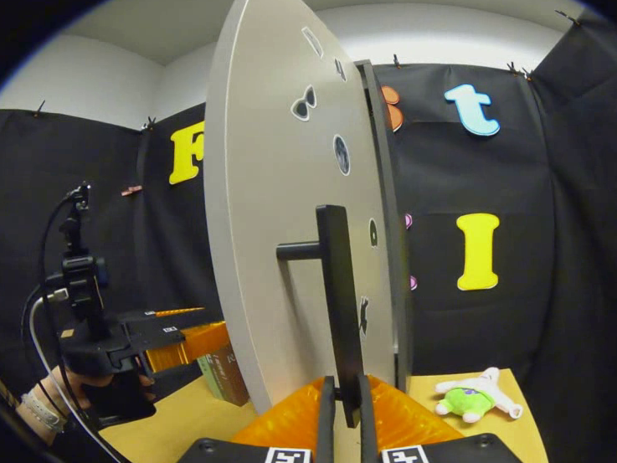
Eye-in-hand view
Prompt: distance pixel (218,431) and pixel (423,259)
Use centimetres. No need to be exact. Reply in plain English.
Response: Around 85 cm, point to point.

Prompt: Looking at this photo, what's the depth of pixel (210,198) (centimetres)? No need to be exact. Reply in plain English.
Response: Close to 12 cm.

Prompt: Given pixel (218,431) and pixel (194,186), return the one farther from the camera. Reply in plain English.
Response: Pixel (194,186) is the farther one.

Prompt: Please tell me the depth of pixel (141,300) as seen from the camera. Use centimetres. No need to be exact. Reply in plain English.
Response: About 99 cm.

Prompt: Could you figure out which of pixel (243,147) and pixel (423,259) is farther away? Reply in plain English.
Response: Pixel (423,259).

